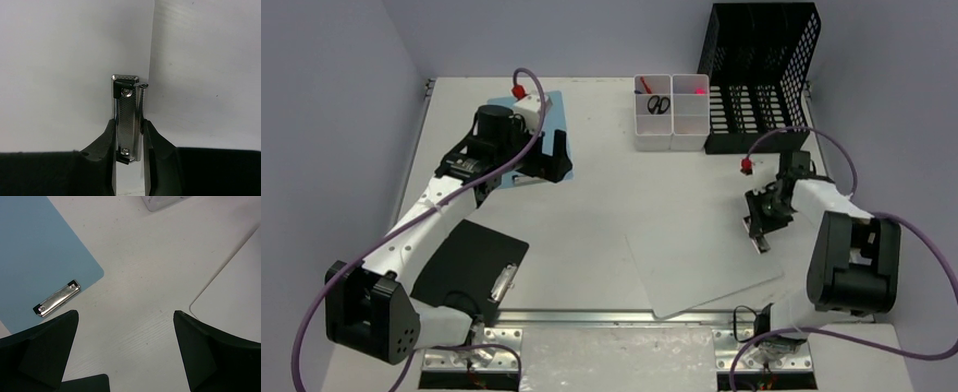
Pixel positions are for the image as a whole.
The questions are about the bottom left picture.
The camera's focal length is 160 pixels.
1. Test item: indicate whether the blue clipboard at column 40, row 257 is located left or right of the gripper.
Left.
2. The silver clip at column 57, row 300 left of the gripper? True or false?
True.
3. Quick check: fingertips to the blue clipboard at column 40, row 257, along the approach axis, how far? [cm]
Approx. 18.6 cm.
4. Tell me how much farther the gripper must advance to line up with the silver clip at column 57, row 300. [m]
Approx. 0.115 m.
